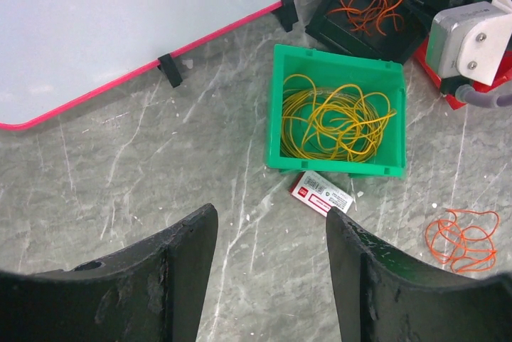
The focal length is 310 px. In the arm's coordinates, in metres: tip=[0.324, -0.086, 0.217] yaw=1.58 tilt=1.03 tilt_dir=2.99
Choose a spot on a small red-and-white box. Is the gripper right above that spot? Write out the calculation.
Small red-and-white box: pixel (314, 190)
Where the gripper would land: (233, 209)
Gap right in the image ≈ 0.092 m
Gap up in the image ≈ 0.023 m
Image right, in the arm's axes = (cos(yaw), sin(yaw)) = (cos(1.58), sin(1.58)) = (-0.009, 1.000)
Image up, in the arm's axes = (-sin(yaw), cos(yaw)) = (-1.000, -0.009)
Move = gap right × image right + gap up × image up = 0.092 × (-0.009, 1.000) + 0.023 × (-1.000, -0.009) = (-0.024, 0.092) m
Target = tip + move = (0.324, -0.086) + (-0.024, 0.092) = (0.300, 0.006) m
Distance to move = √((-0.024)² + 0.092²) = 0.095 m
Lined up (within 0.02 m)? 0.095 ≥ 0.02, so no
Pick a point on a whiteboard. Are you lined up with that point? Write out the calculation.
Whiteboard: pixel (65, 48)
Where the gripper would land: (233, 209)
Gap right in the image ≈ -0.162 m
Gap up in the image ≈ 0.145 m
Image right, in the arm's axes = (cos(yaw), sin(yaw)) = (cos(1.58), sin(1.58)) = (-0.009, 1.000)
Image up, in the arm's axes = (-sin(yaw), cos(yaw)) = (-1.000, -0.009)
Move = gap right × image right + gap up × image up = -0.162 × (-0.009, 1.000) + 0.145 × (-1.000, -0.009) = (-0.144, -0.163) m
Target = tip + move = (0.324, -0.086) + (-0.144, -0.163) = (0.180, -0.249) m
Distance to move = √((-0.144)² + (-0.163)²) = 0.217 m
Lined up (within 0.02 m)? 0.217 ≥ 0.02, so no
